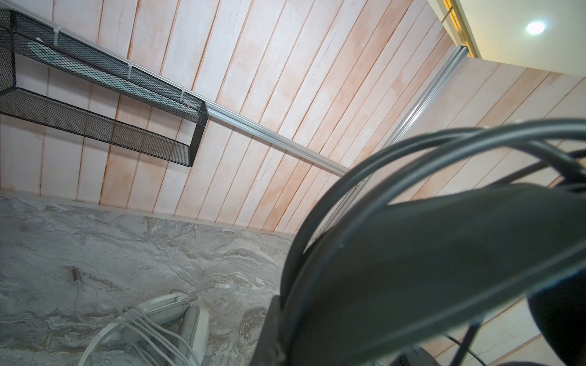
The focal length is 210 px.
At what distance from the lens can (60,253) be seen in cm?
45.3

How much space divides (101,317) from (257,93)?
2.027ft

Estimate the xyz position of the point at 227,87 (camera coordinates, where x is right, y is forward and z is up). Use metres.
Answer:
(-0.167, 0.580, 0.267)

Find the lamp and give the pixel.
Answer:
[536, 27]

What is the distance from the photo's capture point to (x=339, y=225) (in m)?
0.06

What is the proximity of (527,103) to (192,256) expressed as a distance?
3.589ft

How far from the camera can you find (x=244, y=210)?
83.7 centimetres

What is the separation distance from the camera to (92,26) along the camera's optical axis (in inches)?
16.63

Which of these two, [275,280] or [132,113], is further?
[275,280]

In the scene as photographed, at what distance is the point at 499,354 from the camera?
0.59 m

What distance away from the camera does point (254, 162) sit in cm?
74.1

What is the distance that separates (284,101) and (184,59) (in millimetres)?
292

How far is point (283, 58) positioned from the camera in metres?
0.59

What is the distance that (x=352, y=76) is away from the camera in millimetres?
702

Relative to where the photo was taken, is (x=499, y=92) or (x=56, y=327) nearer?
(x=56, y=327)

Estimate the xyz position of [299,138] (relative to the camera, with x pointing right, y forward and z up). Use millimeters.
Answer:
(47, 758, 172)

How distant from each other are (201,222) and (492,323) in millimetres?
969
